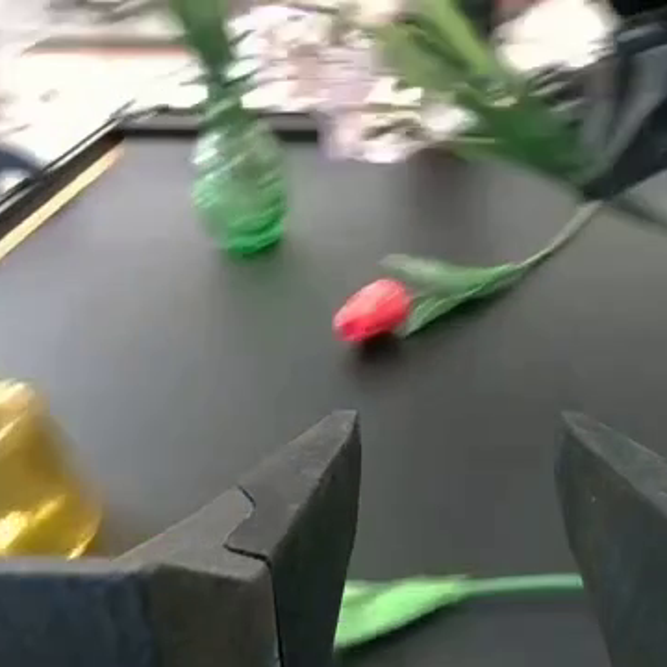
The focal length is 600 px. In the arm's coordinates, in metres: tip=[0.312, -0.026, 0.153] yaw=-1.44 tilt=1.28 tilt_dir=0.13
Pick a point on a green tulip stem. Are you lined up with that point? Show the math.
Green tulip stem: at (443, 597)
Going straight down, the gripper lands: below the picture
Error right in the picture ≈ 0.000 m
Error up in the picture ≈ 0.060 m
Picture right, in the arm's axes = (cos(yaw), sin(yaw)) = (cos(-1.44), sin(-1.44)) = (0.130, -0.991)
Picture up, in the arm's axes = (-sin(yaw), cos(yaw)) = (0.991, 0.130)
Move = error right * picture right + error up * picture up = 0.000 * (0.130, -0.991) + 0.060 * (0.991, 0.130) = (0.059, 0.008) m
Target = tip + move = (0.312, -0.026) + (0.059, 0.008) = (0.371, -0.018) m
Distance to move = sqrt(0.059^2 + 0.008^2) = 0.060 m
Lined up (within 0.02 m)? 0.060 >= 0.02, so no
